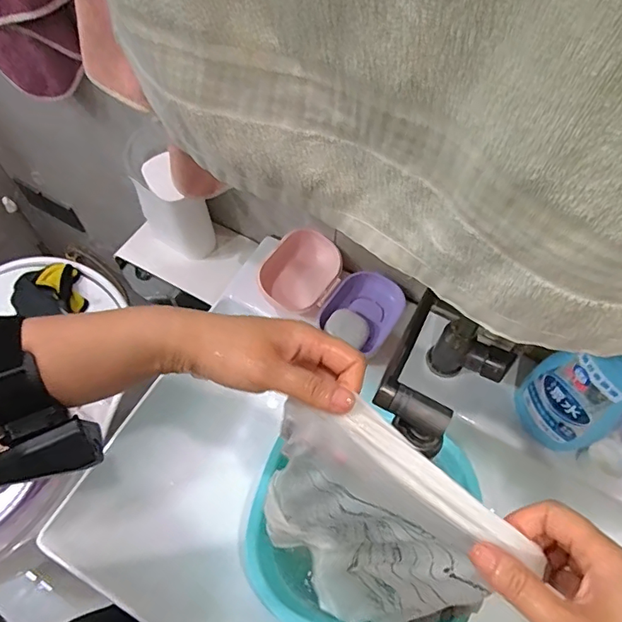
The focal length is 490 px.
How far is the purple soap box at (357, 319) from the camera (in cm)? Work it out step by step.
Opposite edges: (386, 277), (346, 342)
Real span: about 10.4 cm
Span in pixels = sqrt((386 - 346)^2 + (342 - 277)^2) = 76 px
Depth = focal length * real span / span in pixels = 490 * 10.4 / 76 = 67.1 cm
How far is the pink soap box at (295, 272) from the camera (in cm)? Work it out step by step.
Opposite edges: (325, 236), (275, 307)
Real span: about 11.9 cm
Span in pixels = sqrt((325 - 275)^2 + (307 - 236)^2) = 87 px
Depth = focal length * real span / span in pixels = 490 * 11.9 / 87 = 67.0 cm
